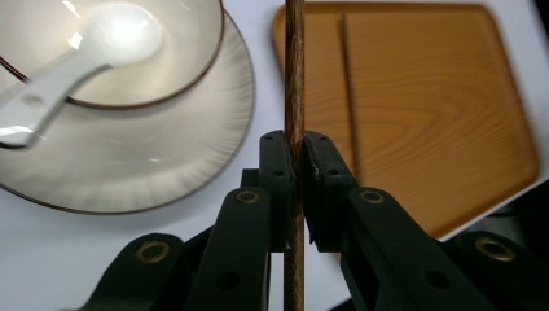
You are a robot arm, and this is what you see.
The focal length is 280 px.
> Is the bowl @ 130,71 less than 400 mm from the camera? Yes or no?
yes
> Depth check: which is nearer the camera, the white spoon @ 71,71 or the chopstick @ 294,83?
chopstick
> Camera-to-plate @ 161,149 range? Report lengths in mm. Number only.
202
